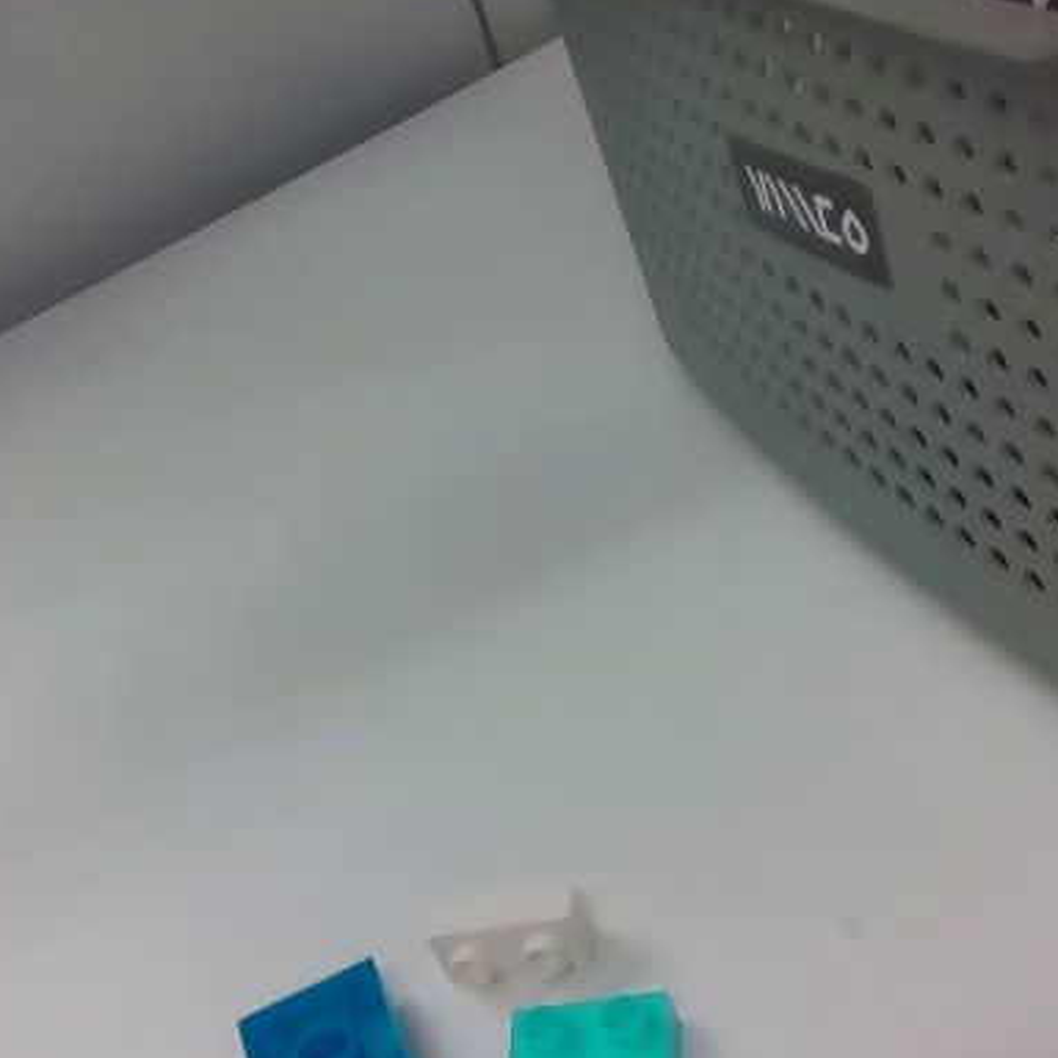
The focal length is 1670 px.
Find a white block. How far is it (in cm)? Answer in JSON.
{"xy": [534, 932], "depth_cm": 34.7}
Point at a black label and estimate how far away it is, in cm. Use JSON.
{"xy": [810, 205], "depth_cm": 33.2}
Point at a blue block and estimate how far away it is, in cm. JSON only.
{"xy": [330, 1056], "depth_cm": 33.7}
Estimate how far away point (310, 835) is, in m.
0.406
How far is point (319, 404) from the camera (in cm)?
57.1
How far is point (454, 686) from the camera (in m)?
0.429
